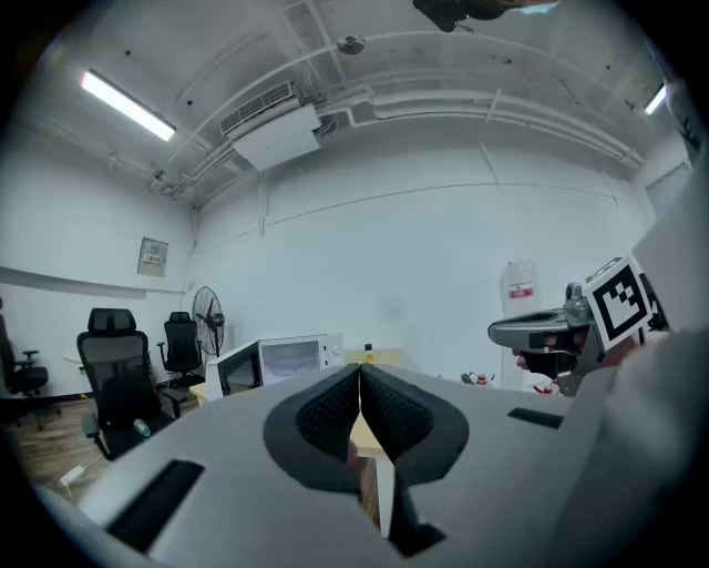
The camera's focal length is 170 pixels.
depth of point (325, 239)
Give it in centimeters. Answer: 158.3 centimeters.
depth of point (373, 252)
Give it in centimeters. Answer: 145.2 centimeters.
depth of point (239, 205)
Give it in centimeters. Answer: 198.1 centimeters.
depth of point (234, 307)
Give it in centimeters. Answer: 180.0 centimeters.
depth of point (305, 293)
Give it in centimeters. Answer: 157.3 centimeters.
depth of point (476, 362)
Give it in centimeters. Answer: 113.3 centimeters.
